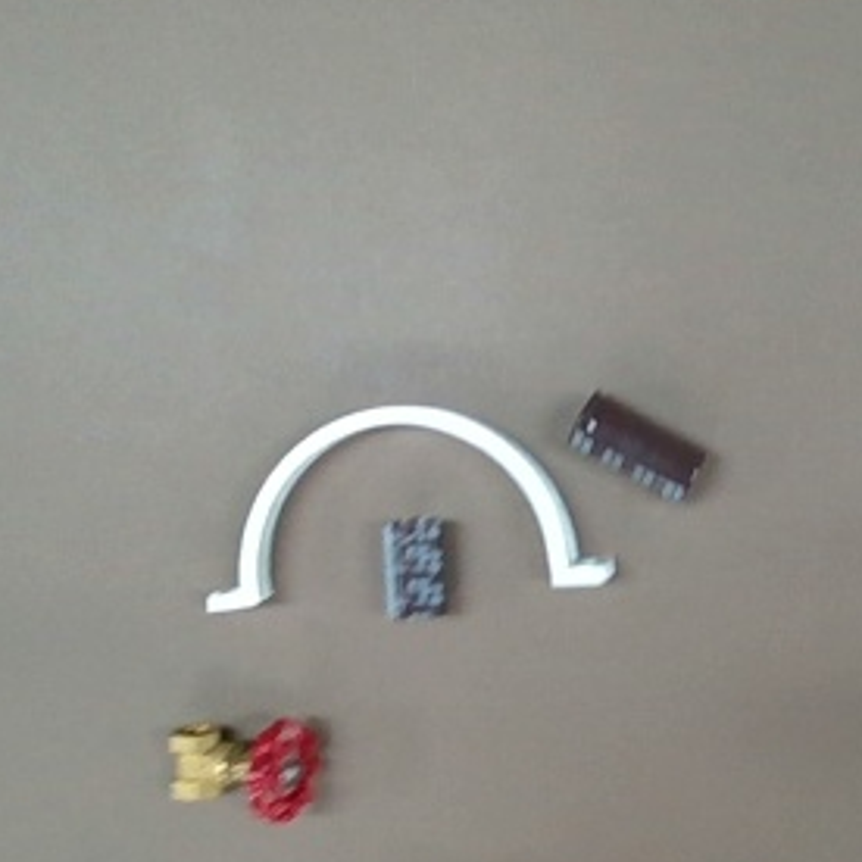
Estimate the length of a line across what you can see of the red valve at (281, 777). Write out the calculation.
Real size ≈ 5.0 cm
Opposite edges: (276, 823), (289, 721)
Size in the image = √((289 − 276)² + (823 − 721)²) = 103 px
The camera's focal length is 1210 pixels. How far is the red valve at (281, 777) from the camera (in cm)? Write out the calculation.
Distance from the camera = focal length × real size / size in the image = 1210 × 5.0 / 103 = 58.7 cm
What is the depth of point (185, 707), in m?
0.632
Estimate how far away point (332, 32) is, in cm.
57.7
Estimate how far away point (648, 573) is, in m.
0.602
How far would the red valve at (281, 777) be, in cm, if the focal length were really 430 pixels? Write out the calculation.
Distance from the camera = focal length × real size / size in the image = 430 × 5.0 / 103 = 20.9 cm
